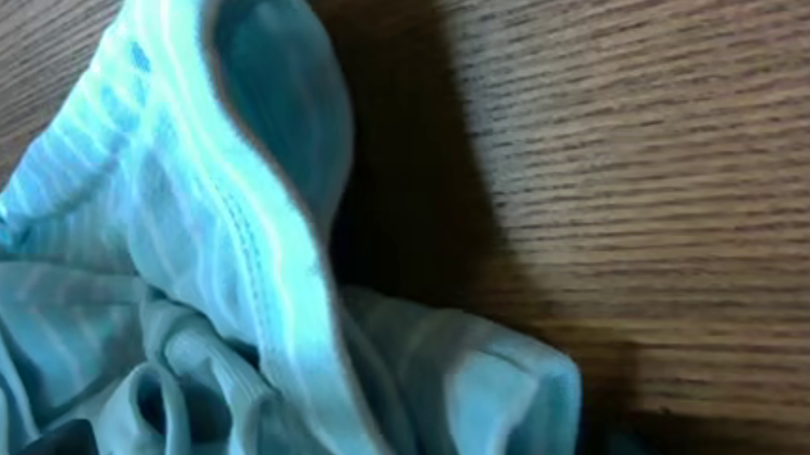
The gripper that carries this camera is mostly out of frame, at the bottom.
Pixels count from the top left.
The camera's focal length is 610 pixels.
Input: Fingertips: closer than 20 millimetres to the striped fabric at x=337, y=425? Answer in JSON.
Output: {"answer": true}
